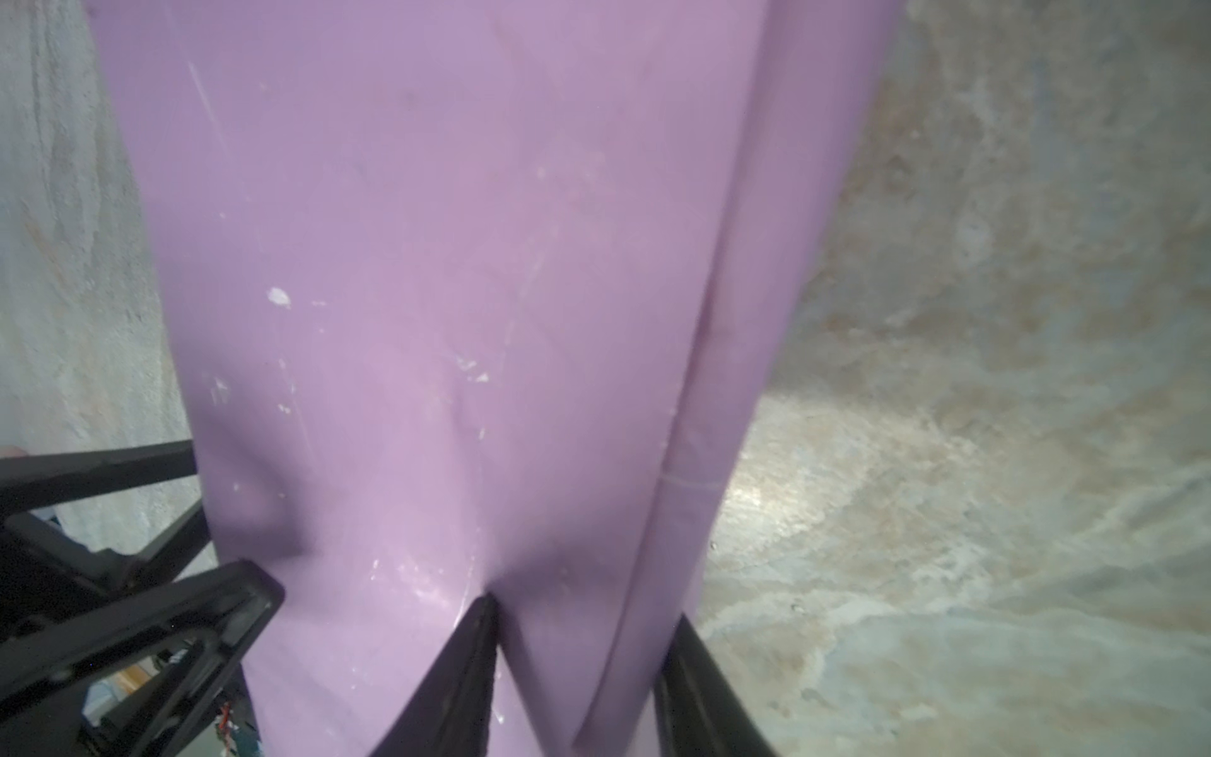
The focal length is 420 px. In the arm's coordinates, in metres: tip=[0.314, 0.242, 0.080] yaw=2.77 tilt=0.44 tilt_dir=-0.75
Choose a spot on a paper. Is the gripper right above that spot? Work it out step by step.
Paper: pixel (458, 262)
Spot straight below the gripper: (570, 621)
Gap right in the picture ≈ -0.014 m
Gap up in the picture ≈ 0.073 m
Picture right, in the arm's axes = (cos(yaw), sin(yaw)) = (cos(2.77), sin(2.77)) = (-0.932, 0.363)
Picture up, in the arm's axes = (-sin(yaw), cos(yaw)) = (-0.363, -0.932)
Move = gap right · picture right + gap up · picture up = -0.014 · (-0.932, 0.363) + 0.073 · (-0.363, -0.932) = (-0.013, -0.073) m
New position = tip + move = (0.314, 0.242) + (-0.013, -0.073) = (0.301, 0.169) m
Distance to move = √((-0.013)² + (-0.073)²) = 0.074 m
Lined up (within 0.02 m)? 0.074 ≥ 0.02, so no
